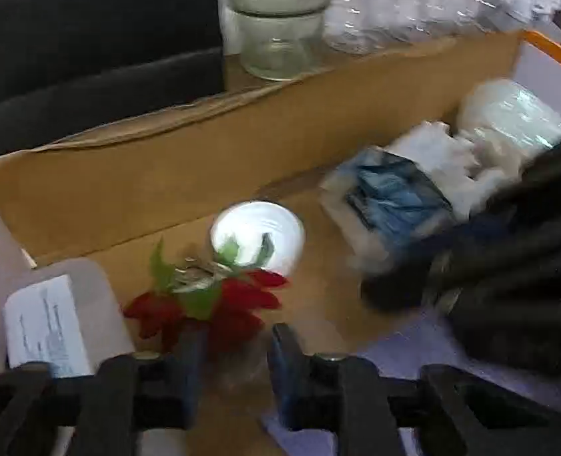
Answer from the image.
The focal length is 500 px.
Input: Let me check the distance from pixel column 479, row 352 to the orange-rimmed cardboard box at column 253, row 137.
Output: 16.7cm.
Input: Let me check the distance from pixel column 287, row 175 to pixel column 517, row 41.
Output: 17.8cm.
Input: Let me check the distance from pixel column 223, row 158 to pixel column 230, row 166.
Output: 0.7cm.
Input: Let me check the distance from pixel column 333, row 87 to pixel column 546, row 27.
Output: 34.1cm.
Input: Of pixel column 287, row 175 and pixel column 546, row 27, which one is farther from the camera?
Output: Pixel column 546, row 27.
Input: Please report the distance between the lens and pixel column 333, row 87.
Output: 24.4cm.
